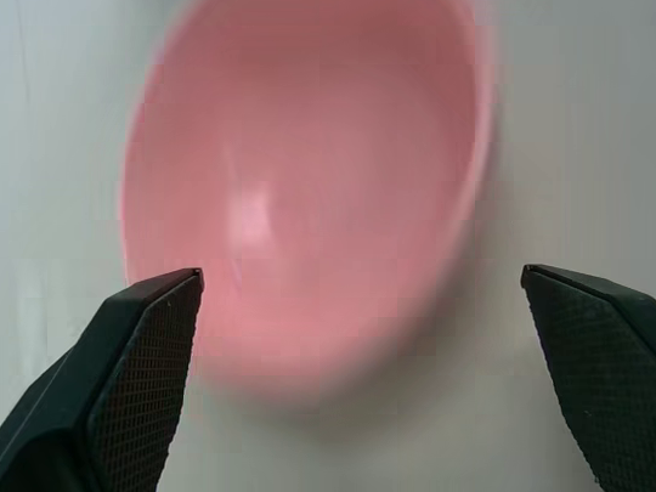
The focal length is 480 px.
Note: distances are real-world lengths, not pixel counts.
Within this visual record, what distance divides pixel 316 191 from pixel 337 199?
0.42 inches

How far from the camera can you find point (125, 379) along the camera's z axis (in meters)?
0.06

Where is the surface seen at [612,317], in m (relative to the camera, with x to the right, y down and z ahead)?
(0.043, 0.011, 0.073)

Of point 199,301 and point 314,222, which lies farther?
point 314,222

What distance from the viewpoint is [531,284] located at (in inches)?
3.94

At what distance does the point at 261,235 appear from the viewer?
19.9 centimetres

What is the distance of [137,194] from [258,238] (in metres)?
0.06

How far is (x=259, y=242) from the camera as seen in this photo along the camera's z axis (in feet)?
0.65

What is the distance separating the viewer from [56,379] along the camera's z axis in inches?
2.43

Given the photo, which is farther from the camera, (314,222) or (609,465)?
(314,222)

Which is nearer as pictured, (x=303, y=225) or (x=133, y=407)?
(x=133, y=407)

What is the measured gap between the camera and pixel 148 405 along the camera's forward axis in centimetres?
7.1

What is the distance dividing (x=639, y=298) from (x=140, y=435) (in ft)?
0.25

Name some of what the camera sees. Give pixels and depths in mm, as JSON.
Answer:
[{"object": "pink bowl", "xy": [306, 168], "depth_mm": 193}]

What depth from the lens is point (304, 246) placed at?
189mm

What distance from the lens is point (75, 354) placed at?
6.5 centimetres

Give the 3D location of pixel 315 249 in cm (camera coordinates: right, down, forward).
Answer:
(-0.5, 0.1, 18.7)
